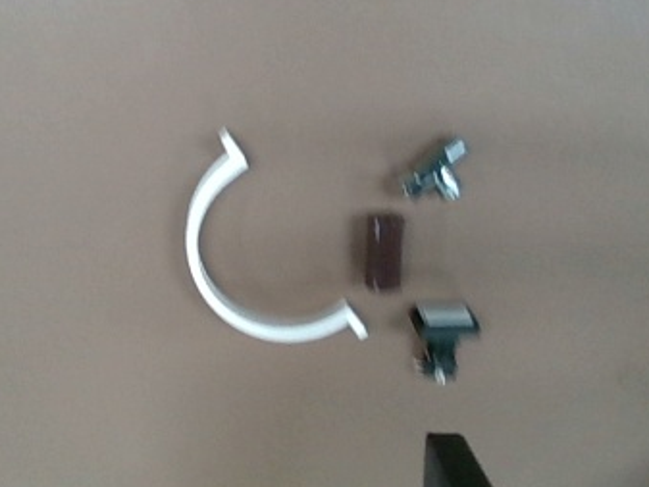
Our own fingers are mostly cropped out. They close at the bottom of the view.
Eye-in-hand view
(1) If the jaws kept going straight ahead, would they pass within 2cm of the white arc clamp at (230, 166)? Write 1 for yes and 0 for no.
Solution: 0
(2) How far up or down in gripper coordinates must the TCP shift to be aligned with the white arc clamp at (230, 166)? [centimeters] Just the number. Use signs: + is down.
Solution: -5
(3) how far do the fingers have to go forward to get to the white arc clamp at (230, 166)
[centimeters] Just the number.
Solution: 42
